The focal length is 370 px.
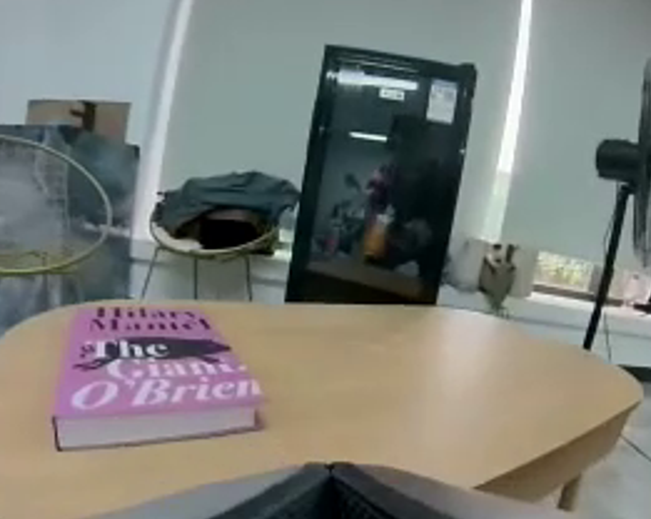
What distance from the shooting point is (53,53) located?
153.8 centimetres

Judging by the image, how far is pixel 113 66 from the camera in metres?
1.565

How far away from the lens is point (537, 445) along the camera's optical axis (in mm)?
326

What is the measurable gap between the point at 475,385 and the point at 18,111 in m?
2.299

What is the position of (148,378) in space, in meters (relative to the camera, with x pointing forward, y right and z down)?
(0.291, -0.150, 0.099)

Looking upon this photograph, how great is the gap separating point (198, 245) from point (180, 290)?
53.1cm

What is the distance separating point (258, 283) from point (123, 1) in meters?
1.550

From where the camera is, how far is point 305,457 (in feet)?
0.896

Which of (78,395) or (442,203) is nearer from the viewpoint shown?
(78,395)

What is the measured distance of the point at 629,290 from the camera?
2.004 m

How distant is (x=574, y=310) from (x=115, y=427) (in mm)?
2136

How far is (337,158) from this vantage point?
913 millimetres

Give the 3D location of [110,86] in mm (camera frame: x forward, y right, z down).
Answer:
(1575, -1016, -837)

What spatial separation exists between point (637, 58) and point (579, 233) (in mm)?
1202

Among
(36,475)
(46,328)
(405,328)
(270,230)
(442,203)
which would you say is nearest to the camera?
(36,475)

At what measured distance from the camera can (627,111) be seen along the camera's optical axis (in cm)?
183.9

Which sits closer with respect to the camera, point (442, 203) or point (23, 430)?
point (23, 430)

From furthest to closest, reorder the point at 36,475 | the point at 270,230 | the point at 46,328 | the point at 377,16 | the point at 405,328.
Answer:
1. the point at 377,16
2. the point at 270,230
3. the point at 405,328
4. the point at 46,328
5. the point at 36,475

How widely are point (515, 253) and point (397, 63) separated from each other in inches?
48.91

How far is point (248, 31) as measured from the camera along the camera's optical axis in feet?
5.689

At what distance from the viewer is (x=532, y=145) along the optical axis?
1859 mm

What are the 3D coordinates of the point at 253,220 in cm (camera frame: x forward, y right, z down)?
(143.6, -27.9, -15.1)

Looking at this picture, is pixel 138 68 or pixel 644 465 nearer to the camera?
pixel 644 465
